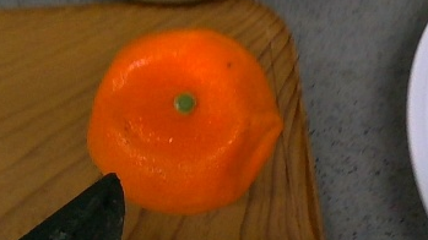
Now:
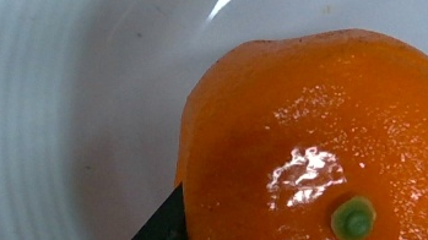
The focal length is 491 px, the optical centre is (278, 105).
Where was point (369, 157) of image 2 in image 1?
moved
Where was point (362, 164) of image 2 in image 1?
moved
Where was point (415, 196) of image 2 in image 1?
moved
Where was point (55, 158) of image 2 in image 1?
out of view
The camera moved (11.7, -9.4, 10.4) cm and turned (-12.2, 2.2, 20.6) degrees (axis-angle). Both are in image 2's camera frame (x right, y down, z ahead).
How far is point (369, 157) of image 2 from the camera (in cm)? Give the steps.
In image 1: it moved, so can't triangulate
Depth by eye ≈ 7.9 cm
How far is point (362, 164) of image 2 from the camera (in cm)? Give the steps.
In image 1: it moved, so can't triangulate
Depth by eye ≈ 7.9 cm
